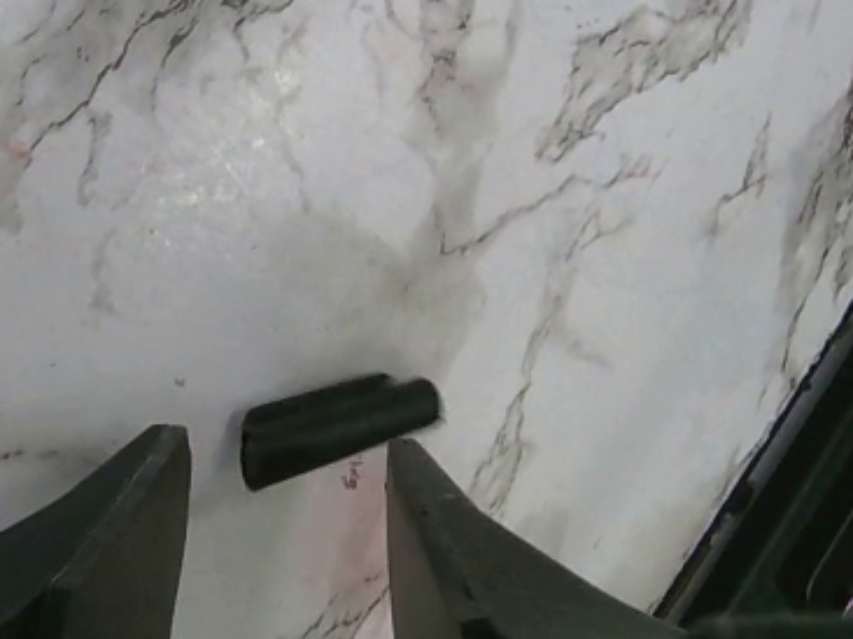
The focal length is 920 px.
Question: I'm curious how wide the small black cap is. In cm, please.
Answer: 1.4

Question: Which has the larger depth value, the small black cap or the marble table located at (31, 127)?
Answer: small black cap

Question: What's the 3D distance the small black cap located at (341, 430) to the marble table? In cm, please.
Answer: 7.8

